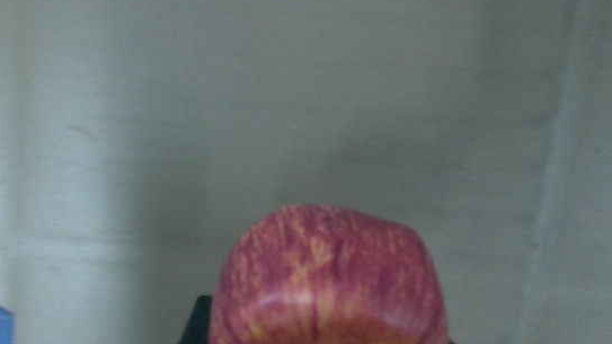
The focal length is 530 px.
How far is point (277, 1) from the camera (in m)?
0.224
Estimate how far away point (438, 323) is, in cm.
11.6
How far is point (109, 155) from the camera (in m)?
0.240
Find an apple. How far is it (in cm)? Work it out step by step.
Pixel: (330, 336)
Opposite edges: (211, 315), (445, 315)
Size in the image = 445 - 211 = 234 px
True size: about 5.3 cm
Distance = focal length * true size / size in the image = 530 * 5.3 / 234 = 12.0 cm
